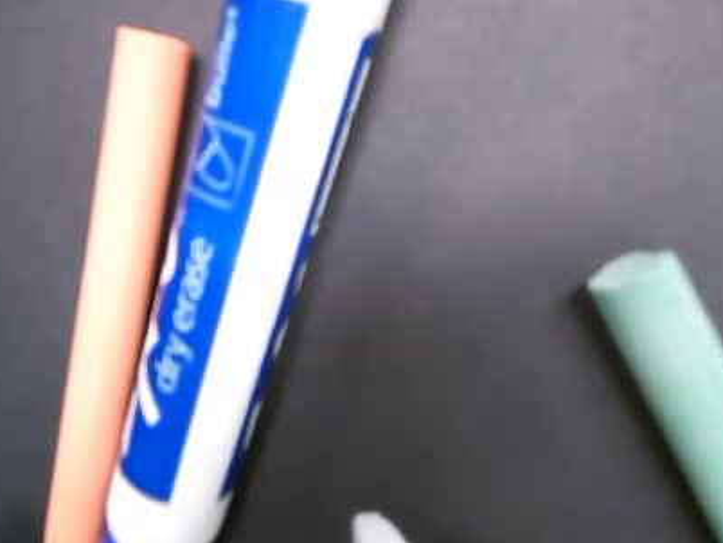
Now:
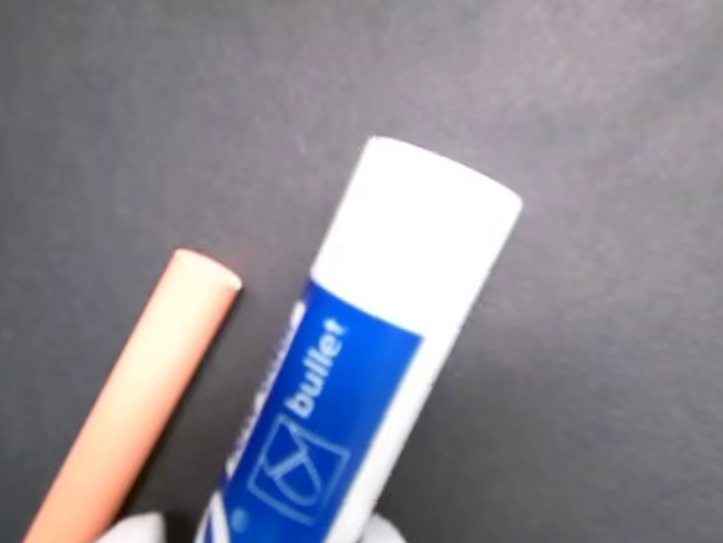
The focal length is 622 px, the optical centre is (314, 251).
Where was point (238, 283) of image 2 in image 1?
[188, 49]
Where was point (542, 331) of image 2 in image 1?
[473, 1]
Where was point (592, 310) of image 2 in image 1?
out of view
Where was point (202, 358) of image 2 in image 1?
[179, 137]
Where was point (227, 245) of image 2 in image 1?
[169, 20]
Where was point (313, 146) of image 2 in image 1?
out of view
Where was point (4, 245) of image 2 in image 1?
out of view
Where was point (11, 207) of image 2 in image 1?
out of view
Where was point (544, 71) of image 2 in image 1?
out of view
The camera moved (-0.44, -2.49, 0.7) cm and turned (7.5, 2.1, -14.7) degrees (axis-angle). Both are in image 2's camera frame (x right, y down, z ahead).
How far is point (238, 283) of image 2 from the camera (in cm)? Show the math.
In image 1: (188, 49)
Lens distortion: small
Without the rotation = (188, 49) rotated by (-7.5, -2.1, 14.7) degrees = (213, 107)
Shift in y = 107 − 283 = -176 px
Pixels from centre = 107 − 251 = -144 px
Depth = (focal length × move down − pixels from centre × move ahead) / shift = (622 × (-2.49) − (-144) × 0.7) / (-176) = (-1548.78 − (-100.8)) / (-176) = -1447.98 / (-176) = 8.2 cm
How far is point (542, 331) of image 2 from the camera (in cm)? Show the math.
In image 1: (473, 1)
Lens distortion: small
Without the rotation = (473, 1) rotated by (-7.5, -2.1, 14.7) degrees = (489, 135)
Shift in y = 135 − 331 = -196 px
Pixels from centre = 135 − 251 = -116 px
Depth = (focal length × move down − pixels from centre × move ahead) / shift = (622 × (-2.49) − (-116) × 0.7) / (-196) = (-1548.78 − (-81.2)) / (-196) = -1467.58 / (-196) = 7.5 cm
